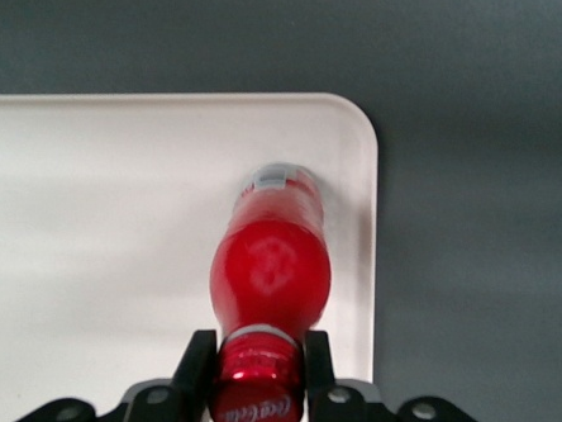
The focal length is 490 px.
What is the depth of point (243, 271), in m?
0.179
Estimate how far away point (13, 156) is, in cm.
31.9
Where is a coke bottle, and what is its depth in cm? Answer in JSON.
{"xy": [271, 275], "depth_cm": 17.6}
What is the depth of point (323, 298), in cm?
19.0
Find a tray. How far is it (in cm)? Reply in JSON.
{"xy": [48, 228], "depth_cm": 32.3}
